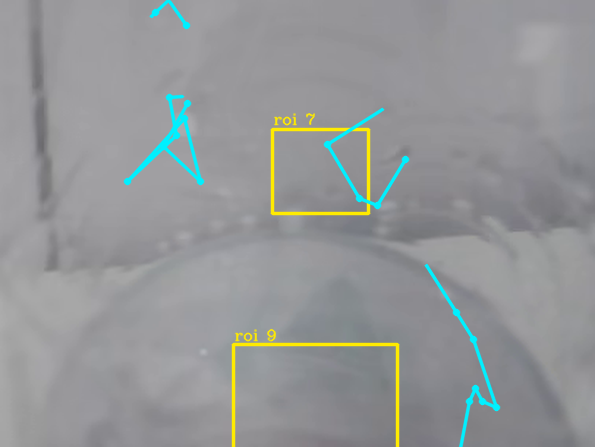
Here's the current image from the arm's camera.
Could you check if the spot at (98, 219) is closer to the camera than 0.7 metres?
Yes.
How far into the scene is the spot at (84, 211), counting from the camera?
0.324 metres.
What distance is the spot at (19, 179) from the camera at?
0.323 metres.
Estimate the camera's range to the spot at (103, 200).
0.324 metres.
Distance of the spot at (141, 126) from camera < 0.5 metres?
Yes.
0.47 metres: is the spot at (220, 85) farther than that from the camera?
No.
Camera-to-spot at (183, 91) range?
0.325 metres.
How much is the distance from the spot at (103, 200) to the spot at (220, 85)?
0.074 metres.
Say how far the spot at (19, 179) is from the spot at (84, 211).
0.032 metres.
